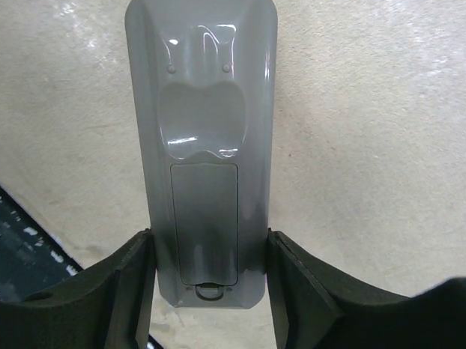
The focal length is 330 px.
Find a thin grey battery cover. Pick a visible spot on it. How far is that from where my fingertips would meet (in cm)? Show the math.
Where the fingertips would meet: at (212, 231), depth ~ 14.8 cm
Thin grey battery cover: at (200, 31), depth ~ 9.9 cm
Forward = object depth - fingertip depth = 9.9 - 14.8 = -4.9 cm
Right of the fingertips ~ -0.3 cm
Down from the fingertips ~ -7.0 cm
Distance = sqrt(forward**2 + right**2 + down**2) = sqrt((-4.9)**2 + (-0.3)**2 + (-7.0)**2) = 8.5 cm
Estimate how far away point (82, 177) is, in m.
0.166
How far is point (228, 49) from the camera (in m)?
0.101
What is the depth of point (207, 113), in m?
0.108
